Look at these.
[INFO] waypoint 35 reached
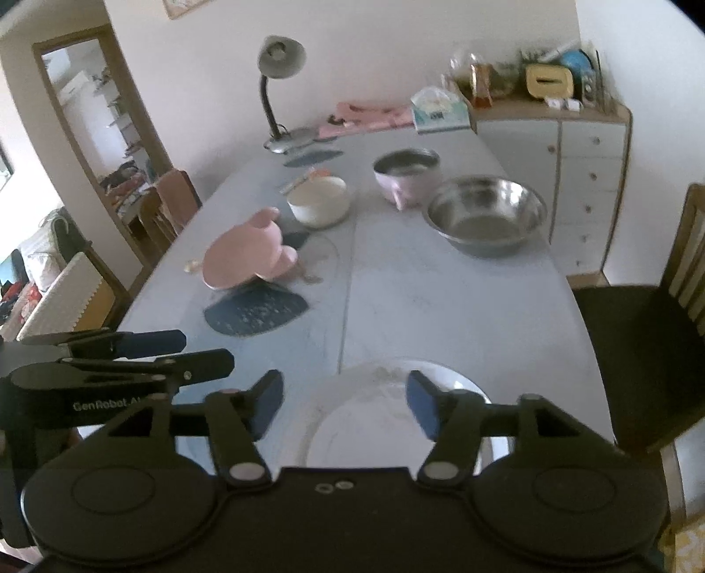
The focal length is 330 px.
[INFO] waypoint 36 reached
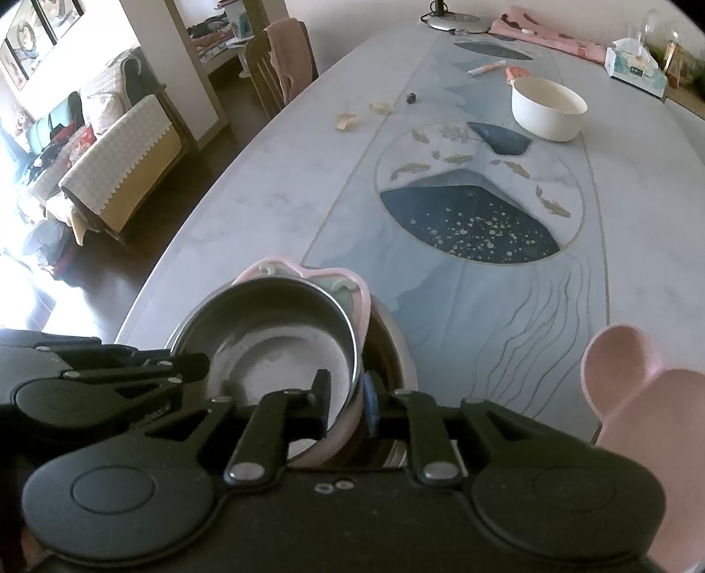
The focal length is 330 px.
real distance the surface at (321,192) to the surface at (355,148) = 9 centimetres
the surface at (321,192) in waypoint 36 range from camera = 36 centimetres
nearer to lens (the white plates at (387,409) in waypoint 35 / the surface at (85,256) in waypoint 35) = The white plates at (387,409) in waypoint 35
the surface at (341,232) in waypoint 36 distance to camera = 33 centimetres
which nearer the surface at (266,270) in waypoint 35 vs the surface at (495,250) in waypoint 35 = The surface at (495,250) in waypoint 35
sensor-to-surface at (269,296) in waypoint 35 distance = 50 centimetres
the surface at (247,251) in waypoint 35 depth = 60 centimetres
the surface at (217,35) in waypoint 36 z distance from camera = 248 centimetres
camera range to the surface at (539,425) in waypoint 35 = 8 centimetres
